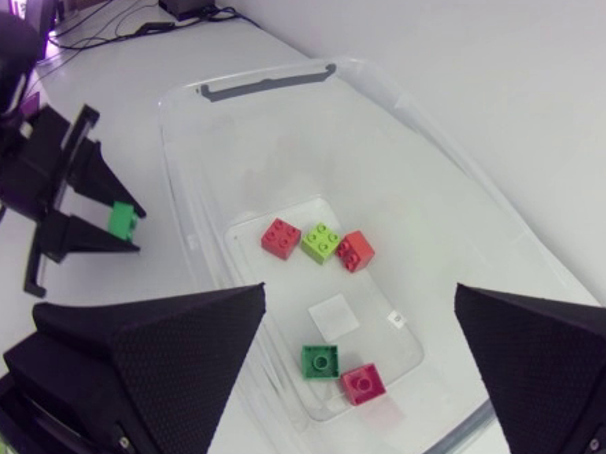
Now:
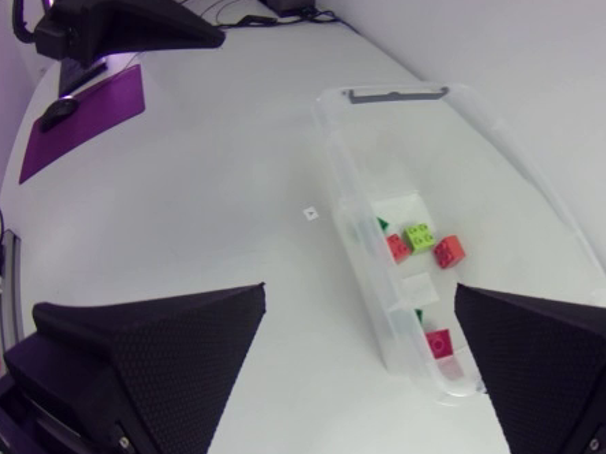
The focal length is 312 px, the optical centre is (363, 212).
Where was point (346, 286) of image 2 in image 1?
hidden
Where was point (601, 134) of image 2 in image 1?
[538, 103]
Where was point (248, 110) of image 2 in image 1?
[134, 126]
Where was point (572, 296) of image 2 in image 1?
hidden
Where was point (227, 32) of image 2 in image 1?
[123, 43]
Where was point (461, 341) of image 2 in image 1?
[396, 371]
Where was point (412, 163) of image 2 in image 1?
[307, 164]
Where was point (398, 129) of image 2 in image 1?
[279, 124]
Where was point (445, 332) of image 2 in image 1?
[371, 368]
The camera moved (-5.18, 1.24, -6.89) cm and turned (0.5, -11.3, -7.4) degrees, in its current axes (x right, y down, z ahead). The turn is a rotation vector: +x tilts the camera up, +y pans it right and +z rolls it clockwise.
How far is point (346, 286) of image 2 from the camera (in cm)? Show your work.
Match in image 1: hidden, so can't triangulate
Depth ≈ 35.9 cm
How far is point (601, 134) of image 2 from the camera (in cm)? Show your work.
Match in image 1: (538, 103)
Lens distortion: too large to triangulate
Depth ≈ 36.7 cm
